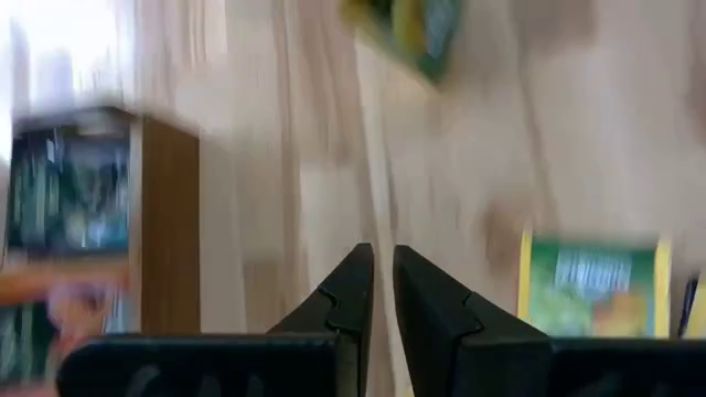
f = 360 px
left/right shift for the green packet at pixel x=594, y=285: 10.4 centimetres right
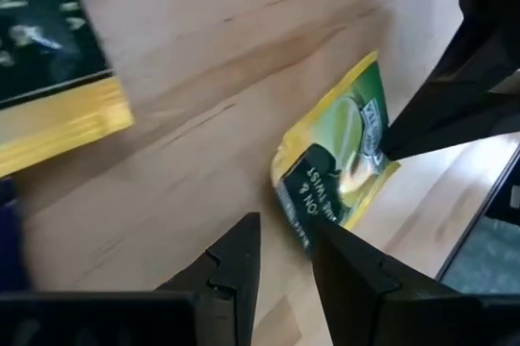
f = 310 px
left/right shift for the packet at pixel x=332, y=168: 1.9 centimetres right
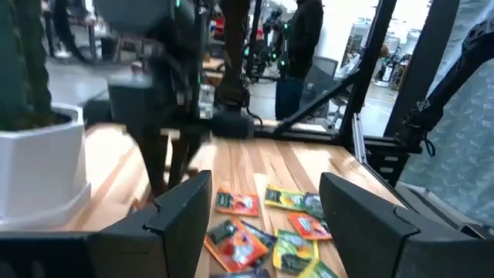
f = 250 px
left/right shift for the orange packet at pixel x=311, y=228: 9.1 centimetres right
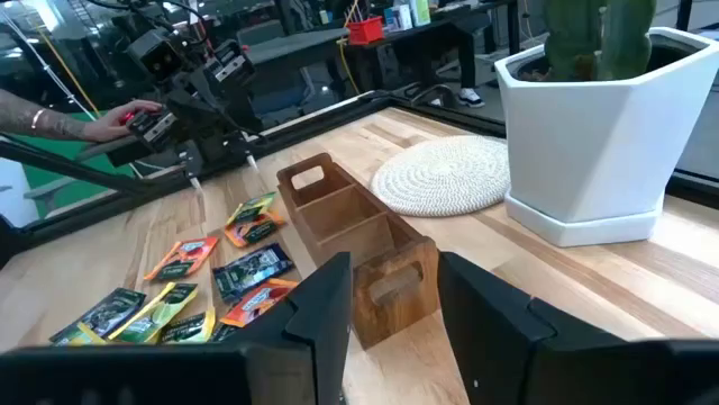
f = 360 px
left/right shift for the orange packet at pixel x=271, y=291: 10.0 centimetres left
